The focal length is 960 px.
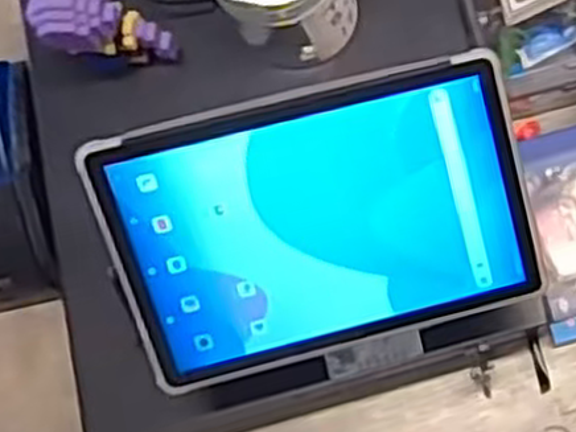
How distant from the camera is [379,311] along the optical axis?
0.603 m

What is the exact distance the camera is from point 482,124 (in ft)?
1.832

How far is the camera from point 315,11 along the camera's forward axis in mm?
678

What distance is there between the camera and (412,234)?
58.7 cm

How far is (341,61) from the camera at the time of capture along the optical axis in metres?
0.761

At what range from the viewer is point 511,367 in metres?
0.766

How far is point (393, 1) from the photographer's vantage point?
744 mm

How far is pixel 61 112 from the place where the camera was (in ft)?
2.581

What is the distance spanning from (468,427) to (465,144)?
291 mm

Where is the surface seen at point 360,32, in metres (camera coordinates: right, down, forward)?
(0.056, -0.143, 0.755)

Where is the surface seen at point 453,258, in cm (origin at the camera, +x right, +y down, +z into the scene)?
(10.2, 2.7, 59.2)

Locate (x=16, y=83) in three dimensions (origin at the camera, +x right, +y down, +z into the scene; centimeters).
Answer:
(-20.1, -10.4, 81.2)

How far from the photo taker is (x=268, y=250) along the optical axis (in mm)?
597
